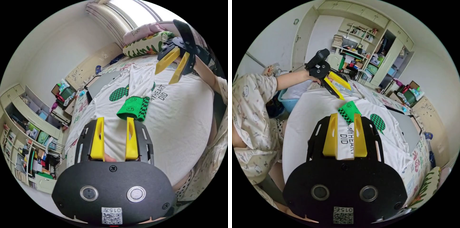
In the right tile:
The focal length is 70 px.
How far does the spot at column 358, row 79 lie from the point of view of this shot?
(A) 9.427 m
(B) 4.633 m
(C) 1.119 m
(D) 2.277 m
D
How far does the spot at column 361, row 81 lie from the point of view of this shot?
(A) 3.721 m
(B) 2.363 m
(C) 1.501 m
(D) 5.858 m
B
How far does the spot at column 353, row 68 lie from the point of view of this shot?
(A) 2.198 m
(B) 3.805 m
A
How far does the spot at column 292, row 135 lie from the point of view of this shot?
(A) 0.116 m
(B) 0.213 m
B
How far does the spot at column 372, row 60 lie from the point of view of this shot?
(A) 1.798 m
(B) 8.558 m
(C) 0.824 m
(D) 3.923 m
A
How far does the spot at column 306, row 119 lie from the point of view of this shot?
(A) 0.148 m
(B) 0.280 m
B
